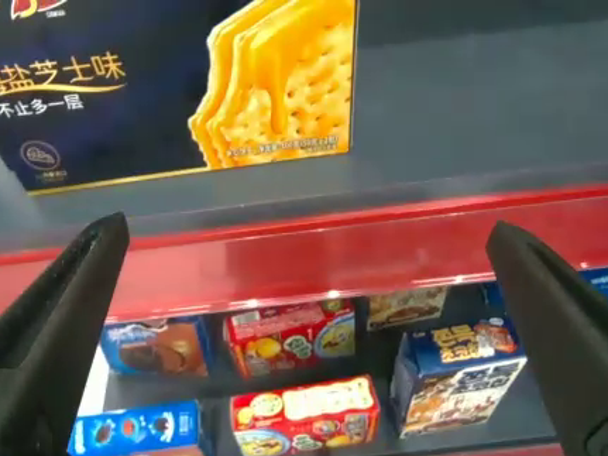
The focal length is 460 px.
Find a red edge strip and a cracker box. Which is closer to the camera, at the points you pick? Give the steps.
Red edge strip: at (404, 246), depth ≈ 20.8 cm
Cracker box: at (304, 418), depth ≈ 45.0 cm
Comparison: 20.8 < 45.0
Closer to the camera: red edge strip
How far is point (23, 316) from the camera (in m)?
0.088
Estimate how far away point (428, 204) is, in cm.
20.8
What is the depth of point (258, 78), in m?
0.191
